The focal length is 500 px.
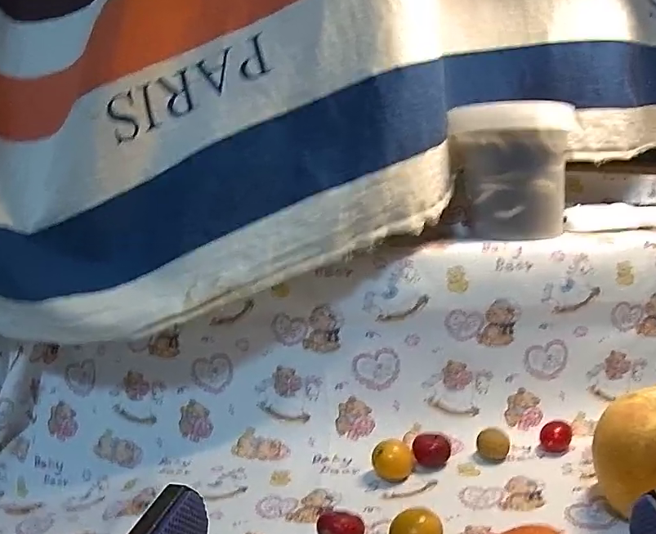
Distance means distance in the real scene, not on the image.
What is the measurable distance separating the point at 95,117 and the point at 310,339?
230 mm

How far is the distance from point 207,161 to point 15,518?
316 mm

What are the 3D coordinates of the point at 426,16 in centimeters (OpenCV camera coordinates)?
(6.4, -18.5, 33.0)

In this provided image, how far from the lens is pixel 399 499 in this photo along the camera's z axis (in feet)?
0.946

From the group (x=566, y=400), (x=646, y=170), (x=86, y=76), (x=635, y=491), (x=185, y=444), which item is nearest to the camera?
(x=635, y=491)

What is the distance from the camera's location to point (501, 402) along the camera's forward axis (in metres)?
0.360

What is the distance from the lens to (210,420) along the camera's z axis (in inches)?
15.29

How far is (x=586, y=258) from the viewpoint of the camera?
0.339 meters

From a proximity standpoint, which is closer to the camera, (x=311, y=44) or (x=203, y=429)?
(x=311, y=44)

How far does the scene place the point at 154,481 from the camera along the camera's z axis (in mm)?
344

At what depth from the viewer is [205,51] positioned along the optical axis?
33.5 cm

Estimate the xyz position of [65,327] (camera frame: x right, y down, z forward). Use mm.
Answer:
(-190, 36, 325)

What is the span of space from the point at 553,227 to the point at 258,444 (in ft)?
0.947

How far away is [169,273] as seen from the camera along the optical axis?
1.109ft

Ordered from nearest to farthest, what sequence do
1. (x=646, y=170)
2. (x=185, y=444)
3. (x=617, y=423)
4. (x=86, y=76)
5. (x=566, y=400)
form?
(x=617, y=423)
(x=86, y=76)
(x=566, y=400)
(x=185, y=444)
(x=646, y=170)

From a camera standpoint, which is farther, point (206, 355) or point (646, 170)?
point (646, 170)

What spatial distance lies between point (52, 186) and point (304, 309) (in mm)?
217

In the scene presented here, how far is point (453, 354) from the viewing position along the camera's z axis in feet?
1.197

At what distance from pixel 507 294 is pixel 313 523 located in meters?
0.210

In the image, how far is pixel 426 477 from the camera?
1.013 feet

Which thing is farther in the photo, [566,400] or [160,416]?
[160,416]

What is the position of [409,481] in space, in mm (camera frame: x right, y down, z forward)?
(52, 141, 307)

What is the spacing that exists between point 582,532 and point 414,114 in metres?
0.284
